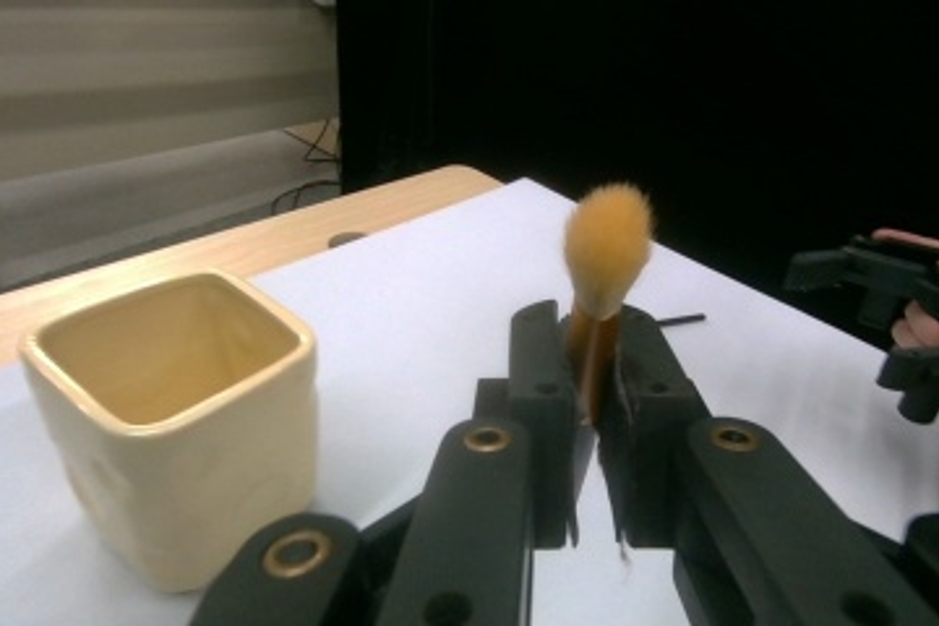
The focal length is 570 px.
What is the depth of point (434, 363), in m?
0.402
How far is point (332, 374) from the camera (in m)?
0.372
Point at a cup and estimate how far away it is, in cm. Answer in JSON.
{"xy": [168, 371], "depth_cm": 26.6}
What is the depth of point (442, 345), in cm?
41.9
